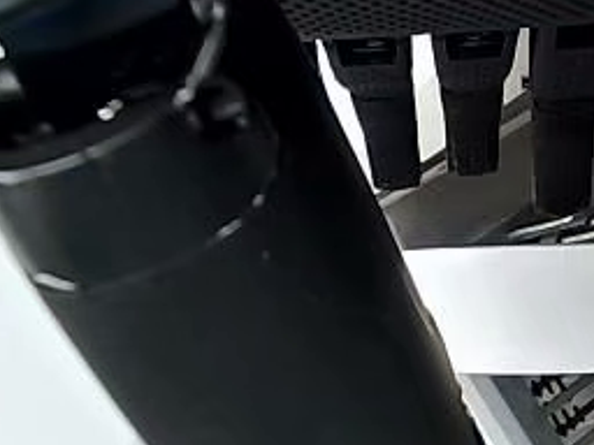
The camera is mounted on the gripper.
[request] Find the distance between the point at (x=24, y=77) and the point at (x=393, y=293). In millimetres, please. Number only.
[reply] 37
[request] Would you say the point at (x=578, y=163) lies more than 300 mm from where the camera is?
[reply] nope
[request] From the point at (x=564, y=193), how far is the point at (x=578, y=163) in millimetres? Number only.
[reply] 10
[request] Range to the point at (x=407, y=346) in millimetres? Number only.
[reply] 70
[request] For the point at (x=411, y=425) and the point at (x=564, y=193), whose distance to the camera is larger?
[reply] point at (x=564, y=193)
